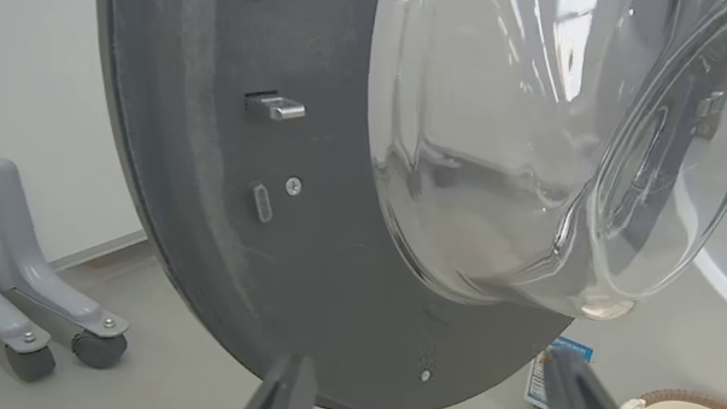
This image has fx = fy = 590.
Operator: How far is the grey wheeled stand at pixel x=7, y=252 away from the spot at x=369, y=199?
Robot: Just about 66.1 cm.
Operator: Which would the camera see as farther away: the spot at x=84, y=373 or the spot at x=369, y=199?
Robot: Farther: the spot at x=84, y=373
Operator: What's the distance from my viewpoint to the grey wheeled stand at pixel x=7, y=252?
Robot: Depth: 75.6 cm.
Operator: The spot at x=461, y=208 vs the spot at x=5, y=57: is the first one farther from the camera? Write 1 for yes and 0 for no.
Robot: 0
